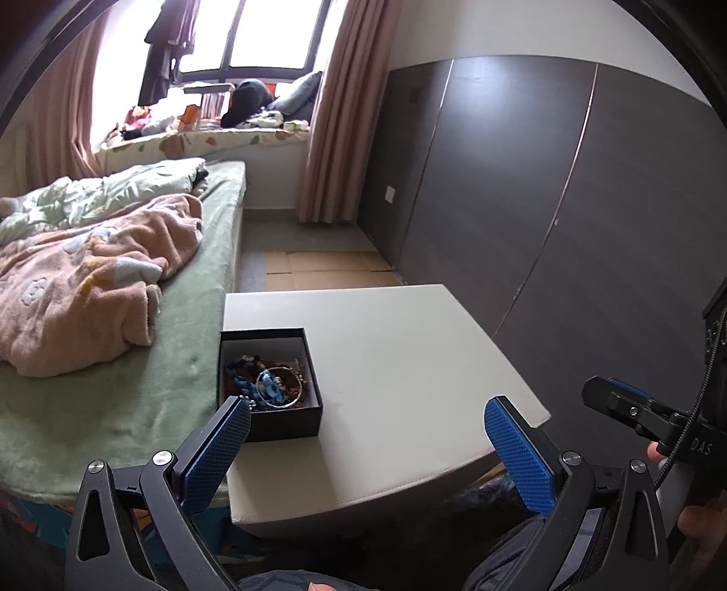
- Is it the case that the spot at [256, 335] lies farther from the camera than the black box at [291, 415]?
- Yes
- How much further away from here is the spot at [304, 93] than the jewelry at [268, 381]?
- Approximately 47 in
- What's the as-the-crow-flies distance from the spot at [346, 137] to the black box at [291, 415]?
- Approximately 67 in
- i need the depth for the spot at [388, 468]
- Approximately 11 in
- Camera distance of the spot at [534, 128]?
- Approximately 24 in
